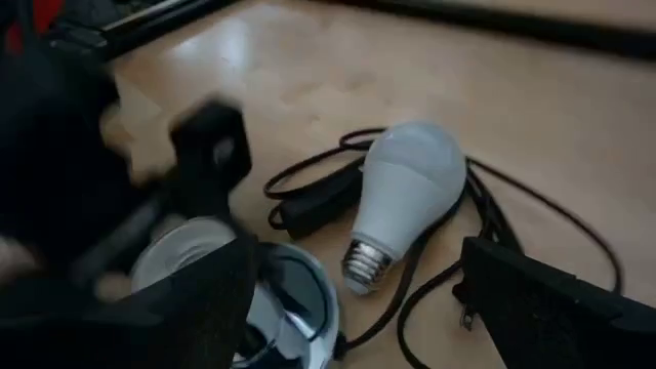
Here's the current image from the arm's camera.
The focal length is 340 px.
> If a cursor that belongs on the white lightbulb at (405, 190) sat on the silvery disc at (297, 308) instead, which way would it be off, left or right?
left
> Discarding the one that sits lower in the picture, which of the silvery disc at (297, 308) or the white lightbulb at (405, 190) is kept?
the white lightbulb
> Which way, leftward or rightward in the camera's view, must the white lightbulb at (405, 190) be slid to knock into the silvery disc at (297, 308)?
leftward
